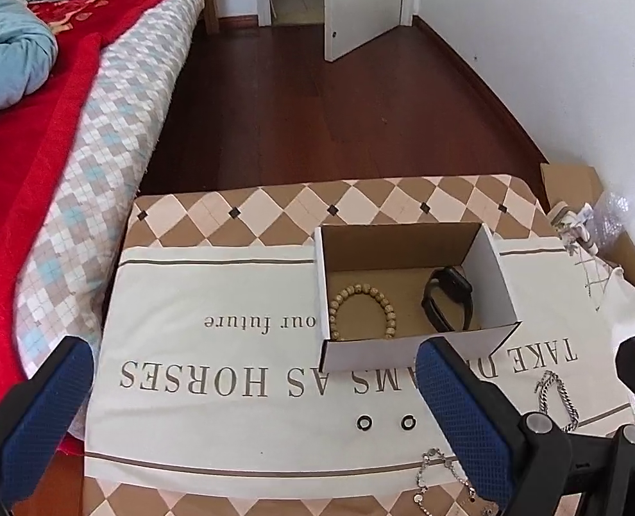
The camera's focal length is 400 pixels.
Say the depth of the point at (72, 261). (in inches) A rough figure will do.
Around 16in.
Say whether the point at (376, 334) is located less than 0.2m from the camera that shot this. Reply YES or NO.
NO.
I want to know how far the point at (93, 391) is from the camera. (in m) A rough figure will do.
Around 0.32m.
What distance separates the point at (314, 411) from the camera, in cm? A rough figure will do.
Around 34cm.
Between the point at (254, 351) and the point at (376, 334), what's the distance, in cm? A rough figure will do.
Around 12cm.
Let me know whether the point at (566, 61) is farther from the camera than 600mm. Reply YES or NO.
YES.
